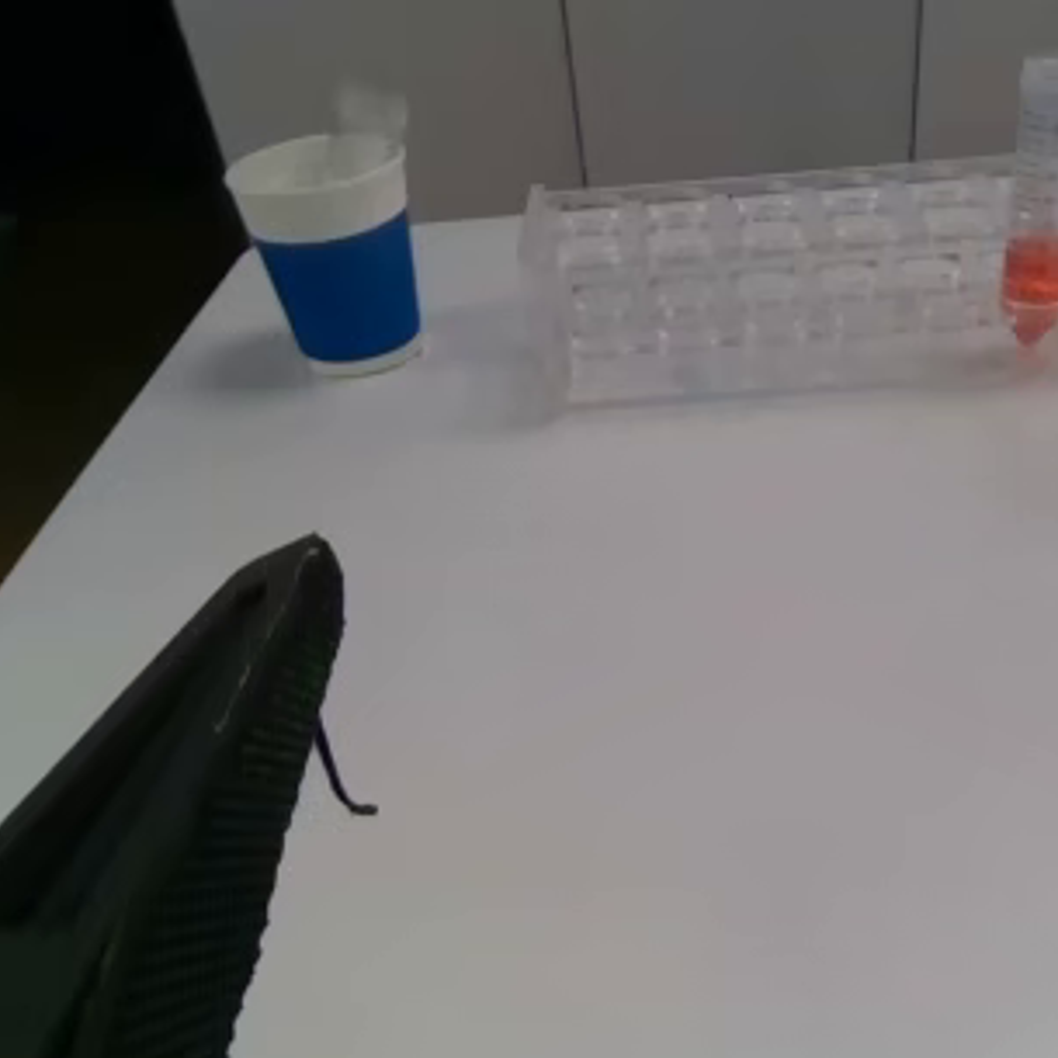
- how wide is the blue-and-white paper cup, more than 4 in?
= no
